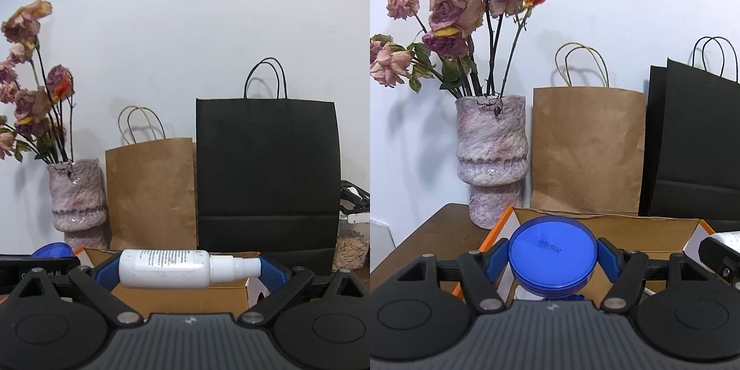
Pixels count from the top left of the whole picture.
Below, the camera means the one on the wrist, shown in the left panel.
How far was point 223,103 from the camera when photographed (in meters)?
0.335

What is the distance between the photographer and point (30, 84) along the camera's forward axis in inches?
20.79

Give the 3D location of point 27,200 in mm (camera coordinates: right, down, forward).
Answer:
(-538, 39, 576)

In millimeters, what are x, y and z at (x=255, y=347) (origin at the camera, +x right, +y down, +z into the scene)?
(17, 40, 39)

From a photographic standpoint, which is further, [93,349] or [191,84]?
[191,84]

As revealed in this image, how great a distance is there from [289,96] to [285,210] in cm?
26.2

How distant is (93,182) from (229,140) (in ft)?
0.943

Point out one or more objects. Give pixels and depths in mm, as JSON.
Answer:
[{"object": "white spray bottle", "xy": [168, 269], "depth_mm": 114}, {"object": "black paper bag", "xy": [268, 174], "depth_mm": 322}, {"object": "blue lid", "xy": [53, 251], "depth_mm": 198}]

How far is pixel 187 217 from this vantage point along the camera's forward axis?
392 mm

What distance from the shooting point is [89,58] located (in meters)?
0.476

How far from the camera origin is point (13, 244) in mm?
629

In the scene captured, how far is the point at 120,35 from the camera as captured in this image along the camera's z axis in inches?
17.83

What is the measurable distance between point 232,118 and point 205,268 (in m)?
0.276

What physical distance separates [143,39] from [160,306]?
59.1cm

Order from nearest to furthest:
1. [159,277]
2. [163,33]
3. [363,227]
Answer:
[159,277], [363,227], [163,33]

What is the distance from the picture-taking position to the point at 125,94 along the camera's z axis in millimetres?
468

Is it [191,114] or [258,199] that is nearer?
[258,199]

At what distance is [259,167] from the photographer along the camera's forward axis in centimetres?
32.5
